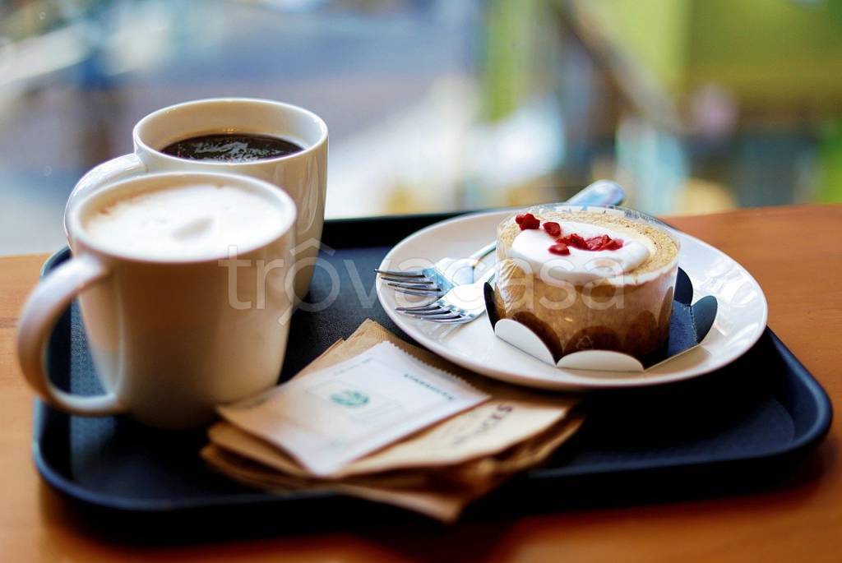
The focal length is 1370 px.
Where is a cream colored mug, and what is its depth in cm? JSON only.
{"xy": [169, 309], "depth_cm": 54.5}
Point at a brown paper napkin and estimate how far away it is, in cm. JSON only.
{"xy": [421, 454], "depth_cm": 54.4}
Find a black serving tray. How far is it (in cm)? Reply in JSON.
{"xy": [593, 468], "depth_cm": 55.8}
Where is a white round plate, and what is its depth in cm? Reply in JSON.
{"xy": [546, 376], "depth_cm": 60.7}
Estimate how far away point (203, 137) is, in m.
0.680
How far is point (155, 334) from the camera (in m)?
0.550
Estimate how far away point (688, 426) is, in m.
0.598
